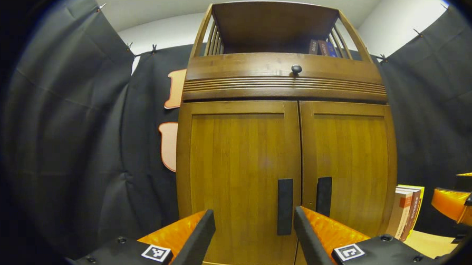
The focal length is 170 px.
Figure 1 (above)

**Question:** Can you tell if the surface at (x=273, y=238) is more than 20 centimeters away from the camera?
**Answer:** yes

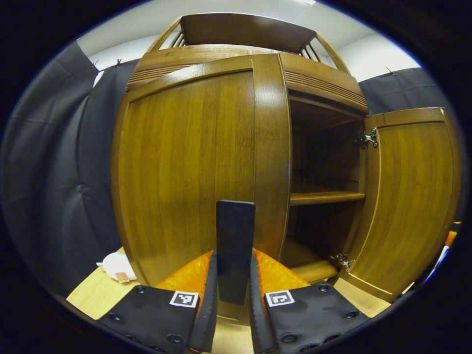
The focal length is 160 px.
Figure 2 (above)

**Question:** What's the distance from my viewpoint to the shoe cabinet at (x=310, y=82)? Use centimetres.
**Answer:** 24.4 centimeters

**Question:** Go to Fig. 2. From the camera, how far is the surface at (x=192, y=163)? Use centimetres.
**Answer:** 16.3 centimeters

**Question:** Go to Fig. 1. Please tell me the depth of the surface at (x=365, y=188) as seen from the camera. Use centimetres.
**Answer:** 29.0 centimeters

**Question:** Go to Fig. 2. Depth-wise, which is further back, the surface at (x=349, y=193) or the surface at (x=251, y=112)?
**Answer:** the surface at (x=349, y=193)

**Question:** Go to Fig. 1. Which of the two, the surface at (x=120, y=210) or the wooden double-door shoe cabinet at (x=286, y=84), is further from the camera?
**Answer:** the surface at (x=120, y=210)

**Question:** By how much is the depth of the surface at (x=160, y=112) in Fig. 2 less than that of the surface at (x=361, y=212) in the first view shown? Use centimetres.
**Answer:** 10.9 centimeters

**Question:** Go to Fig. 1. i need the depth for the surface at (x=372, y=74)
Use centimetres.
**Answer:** 32.9 centimeters

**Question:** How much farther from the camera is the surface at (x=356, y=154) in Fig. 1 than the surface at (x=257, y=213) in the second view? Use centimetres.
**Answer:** 16.7 centimeters

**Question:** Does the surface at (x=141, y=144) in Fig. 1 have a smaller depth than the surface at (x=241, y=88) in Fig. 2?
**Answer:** no

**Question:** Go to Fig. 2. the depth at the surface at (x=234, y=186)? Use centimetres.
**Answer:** 15.6 centimeters

